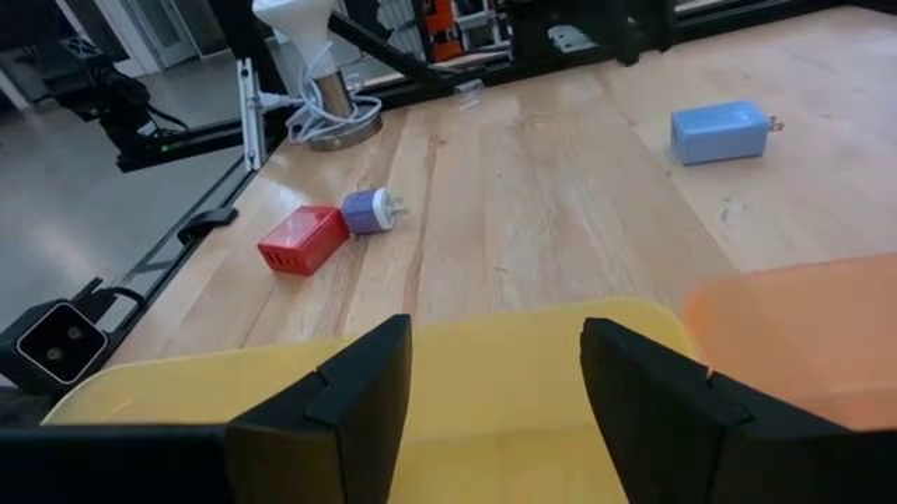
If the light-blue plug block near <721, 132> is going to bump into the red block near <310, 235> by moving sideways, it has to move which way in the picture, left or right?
left
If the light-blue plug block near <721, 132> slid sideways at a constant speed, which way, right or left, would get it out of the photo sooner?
right
